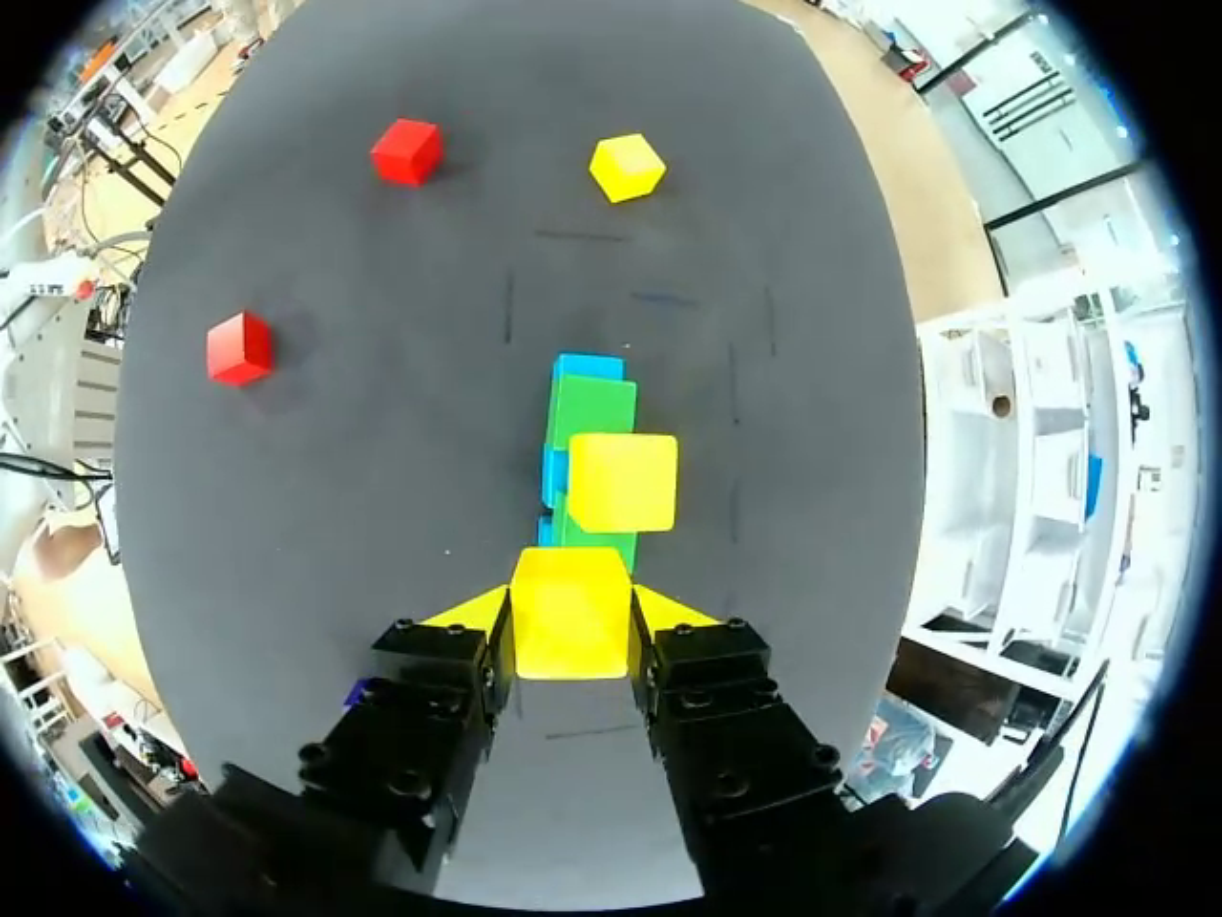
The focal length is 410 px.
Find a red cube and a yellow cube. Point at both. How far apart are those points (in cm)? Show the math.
Red cube: pixel (405, 157), depth: about 16.6 cm
Yellow cube: pixel (621, 472), depth: about 12.1 cm
Difference in the image plane: about 20.2 cm
Depth difference = 16.6 - 12.1 = 4.5 cm
Total distance = sqrt(difference in the image plane^2 + depth difference^2) = sqrt(20.2^2 + 4.5^2) = 20.7 cm
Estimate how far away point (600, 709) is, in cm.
20.9
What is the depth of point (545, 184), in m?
0.209
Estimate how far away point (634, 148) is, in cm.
18.9
